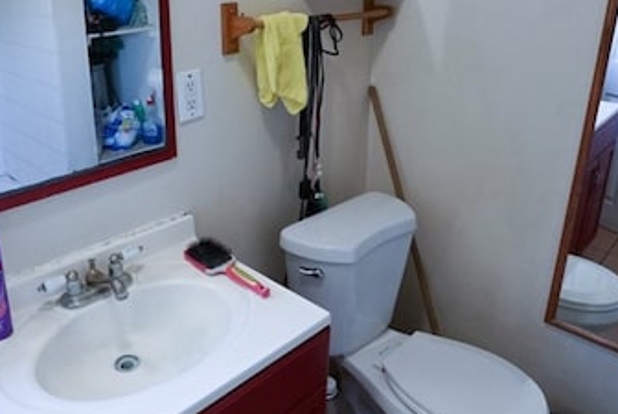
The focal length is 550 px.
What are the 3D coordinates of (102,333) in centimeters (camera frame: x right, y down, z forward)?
(-46, 28, 119)

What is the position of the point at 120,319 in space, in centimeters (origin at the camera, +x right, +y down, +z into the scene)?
(-43, 25, 122)

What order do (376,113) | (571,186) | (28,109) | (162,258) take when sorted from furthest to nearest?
(376,113) > (571,186) > (162,258) > (28,109)

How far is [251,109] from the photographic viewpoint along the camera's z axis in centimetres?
152

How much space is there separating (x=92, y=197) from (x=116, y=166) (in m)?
0.09

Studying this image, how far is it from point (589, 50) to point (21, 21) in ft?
4.51

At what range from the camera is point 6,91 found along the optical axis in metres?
1.01

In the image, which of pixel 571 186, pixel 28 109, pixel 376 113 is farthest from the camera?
pixel 376 113

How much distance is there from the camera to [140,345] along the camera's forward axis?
4.07 feet

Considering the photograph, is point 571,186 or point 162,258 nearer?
point 162,258

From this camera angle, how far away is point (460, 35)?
168 cm

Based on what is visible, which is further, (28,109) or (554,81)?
(554,81)

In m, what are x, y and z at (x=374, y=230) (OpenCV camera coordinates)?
(0.18, 0.06, 1.60)

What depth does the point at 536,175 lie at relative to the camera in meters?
1.69

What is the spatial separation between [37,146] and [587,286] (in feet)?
5.10

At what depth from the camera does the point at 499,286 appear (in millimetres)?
1885

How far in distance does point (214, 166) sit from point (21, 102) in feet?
1.81

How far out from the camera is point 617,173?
161 centimetres

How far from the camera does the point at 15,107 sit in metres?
1.03

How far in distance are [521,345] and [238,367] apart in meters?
1.19

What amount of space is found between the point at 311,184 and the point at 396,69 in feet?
1.61

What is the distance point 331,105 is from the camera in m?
1.80
